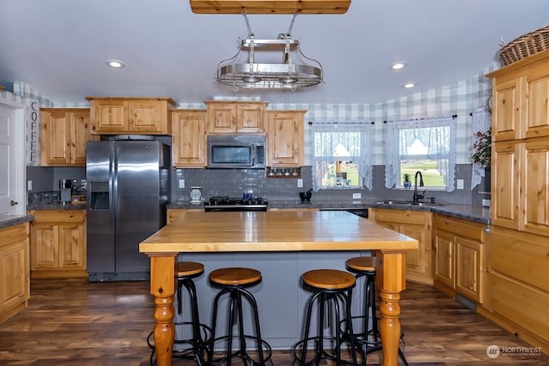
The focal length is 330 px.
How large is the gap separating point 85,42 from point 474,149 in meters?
4.12

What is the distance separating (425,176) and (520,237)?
1930mm

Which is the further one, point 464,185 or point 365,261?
point 464,185

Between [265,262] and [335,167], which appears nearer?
[265,262]

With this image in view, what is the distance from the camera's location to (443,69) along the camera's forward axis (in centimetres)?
337

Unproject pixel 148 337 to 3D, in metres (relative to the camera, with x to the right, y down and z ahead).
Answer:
(-0.93, 1.13, 2.39)

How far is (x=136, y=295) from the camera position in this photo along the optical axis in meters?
3.40

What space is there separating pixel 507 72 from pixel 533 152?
26.3 inches

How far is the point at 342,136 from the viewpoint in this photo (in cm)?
476

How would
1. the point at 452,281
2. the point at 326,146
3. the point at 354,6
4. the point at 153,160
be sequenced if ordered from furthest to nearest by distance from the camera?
the point at 326,146
the point at 153,160
the point at 452,281
the point at 354,6

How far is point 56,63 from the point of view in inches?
123

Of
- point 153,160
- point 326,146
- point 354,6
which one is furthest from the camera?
point 326,146

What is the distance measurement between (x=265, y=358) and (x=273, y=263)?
0.63 m

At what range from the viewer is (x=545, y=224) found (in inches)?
87.3

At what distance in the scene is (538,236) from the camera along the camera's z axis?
2284mm

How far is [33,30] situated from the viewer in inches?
96.4

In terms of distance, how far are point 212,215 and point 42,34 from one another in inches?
75.7

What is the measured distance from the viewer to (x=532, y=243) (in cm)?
232

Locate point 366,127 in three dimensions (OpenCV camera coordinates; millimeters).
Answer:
(1334, -809, 4729)

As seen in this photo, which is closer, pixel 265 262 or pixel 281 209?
pixel 265 262

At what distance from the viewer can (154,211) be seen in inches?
153

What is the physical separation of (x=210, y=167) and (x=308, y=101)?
167 centimetres

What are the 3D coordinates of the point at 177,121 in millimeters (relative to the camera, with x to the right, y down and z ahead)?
(-1285, -817, 4311)
